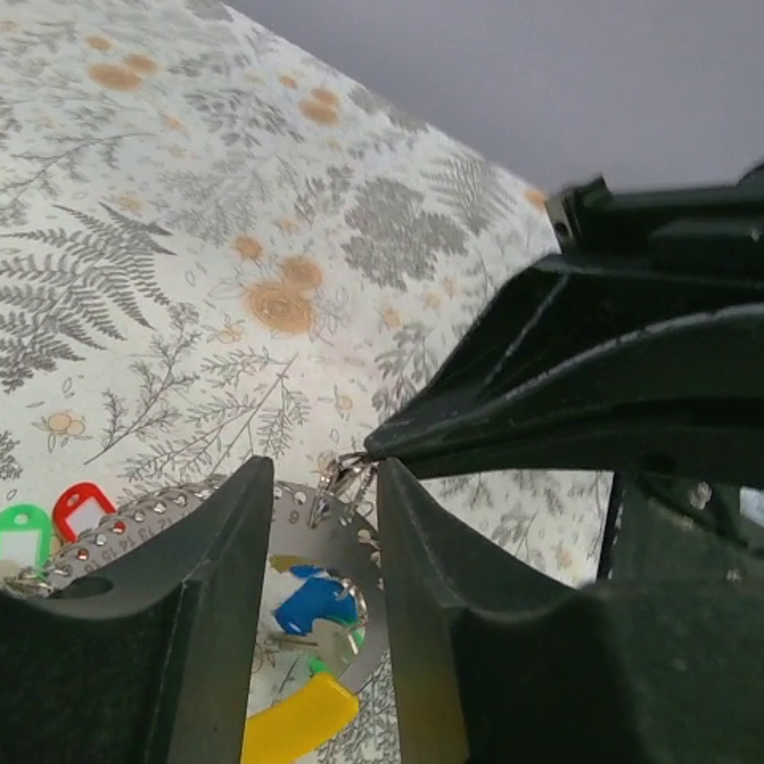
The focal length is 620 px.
The grey numbered arc plate near column 338, row 545: which way does the red key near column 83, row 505 have to move to get there, right or left?
A: left
B: right
=> B
Where the grey numbered arc plate near column 338, row 545 currently is, that's where the yellow handle near column 280, row 732 should go; what's the move in the camera's left/right, up/down and forward/back directions?
A: right 1.7 cm; up 5.3 cm; forward 1.2 cm
B: right 1.7 cm; down 5.3 cm; forward 1.2 cm
=> A
In the photo, compared with the red key, is the yellow handle down or up?
A: down
B: up
=> A
would the gripper's fingertips end up beyond the red key after going 8 cm forward?
A: Yes
B: No
=> A
